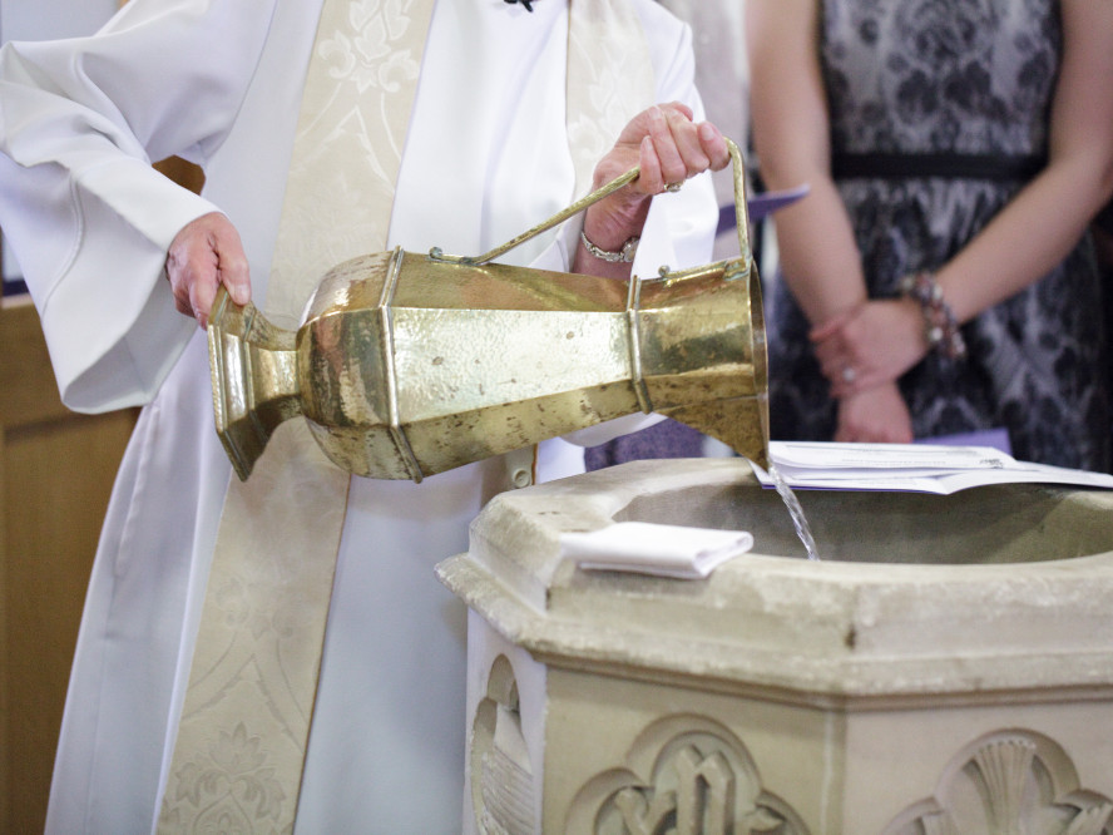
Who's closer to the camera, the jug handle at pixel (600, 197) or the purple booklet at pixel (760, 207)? the jug handle
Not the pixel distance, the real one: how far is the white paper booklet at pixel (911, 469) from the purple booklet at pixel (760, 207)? around 49.9 cm
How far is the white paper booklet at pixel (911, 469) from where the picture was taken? around 93.1 cm
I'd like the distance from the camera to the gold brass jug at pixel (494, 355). around 82.4 cm
